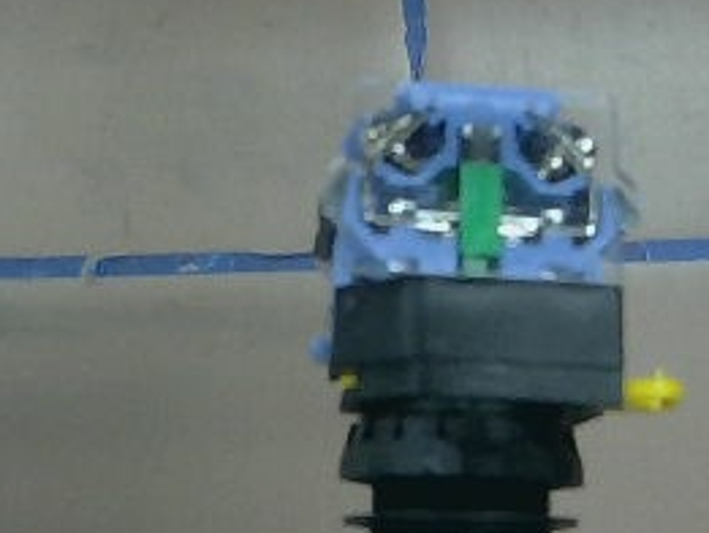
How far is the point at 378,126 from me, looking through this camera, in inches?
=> approximately 5.9 in
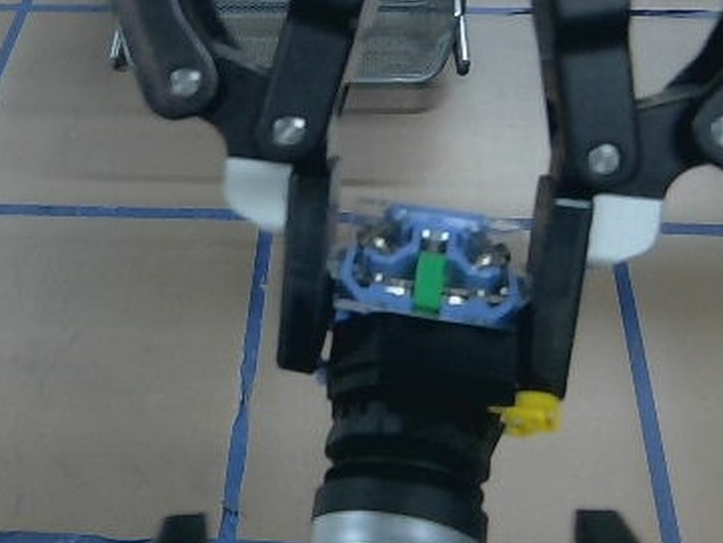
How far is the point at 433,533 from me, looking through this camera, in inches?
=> approximately 6.0 in
